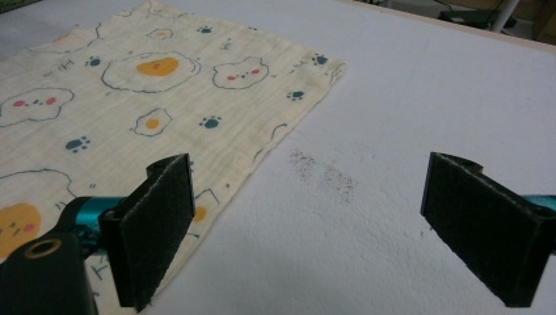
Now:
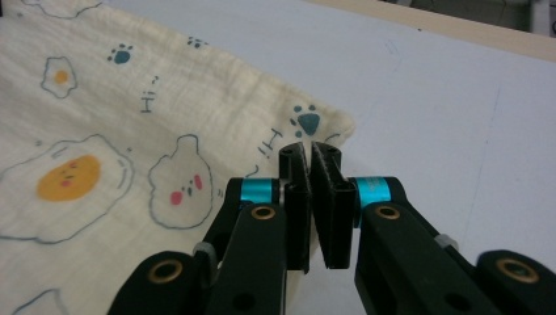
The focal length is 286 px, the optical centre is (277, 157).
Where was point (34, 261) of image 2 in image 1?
[145, 99]
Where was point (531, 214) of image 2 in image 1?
[436, 89]
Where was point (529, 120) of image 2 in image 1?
[442, 54]
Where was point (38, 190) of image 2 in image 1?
[137, 70]
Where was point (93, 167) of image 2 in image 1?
[173, 62]
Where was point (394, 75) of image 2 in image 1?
[363, 31]
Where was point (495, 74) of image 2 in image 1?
[425, 34]
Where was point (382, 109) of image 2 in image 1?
[355, 46]
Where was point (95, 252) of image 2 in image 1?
[182, 96]
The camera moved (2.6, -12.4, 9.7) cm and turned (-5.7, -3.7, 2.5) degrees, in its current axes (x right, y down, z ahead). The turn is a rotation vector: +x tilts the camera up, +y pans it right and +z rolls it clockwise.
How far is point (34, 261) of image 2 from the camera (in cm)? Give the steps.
Same point in image 1: (145, 99)
Lens distortion: small
With the camera's turn undone = (145, 99) rotated by (5.7, 3.7, -2.5) degrees = (161, 76)
Disparity in y = 76 - 261 = -185 px
Pixels from centre = 76 - 157 = -81 px
Depth = (focal length · move down - pixels from centre · move ahead) / disparity = (286 · (-12.4) - (-81) · 9.7) / (-185) = (-3546.4 - (-785.7)) / (-185) = -2760.7 / (-185) = 14.9 cm
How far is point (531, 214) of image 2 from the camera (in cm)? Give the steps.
Same point in image 1: (436, 89)
Lens distortion: small
With the camera's turn undone = (436, 89) rotated by (5.7, 3.7, -2.5) degrees = (463, 47)
Disparity in y = 47 - 214 = -167 px
Pixels from centre = 47 - 157 = -110 px
Depth = (focal length · move down - pixels from centre · move ahead) / disparity = (286 · (-12.4) - (-110) · 9.7) / (-167) = (-3546.4 - (-1067)) / (-167) = -2479.4 / (-167) = 14.8 cm
